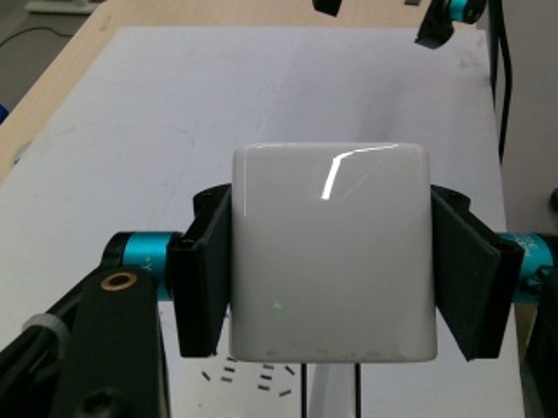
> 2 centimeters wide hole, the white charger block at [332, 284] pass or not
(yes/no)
no
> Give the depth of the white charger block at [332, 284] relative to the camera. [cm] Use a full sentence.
The estimated depth of the white charger block at [332, 284] from the camera is 8.5 centimeters.
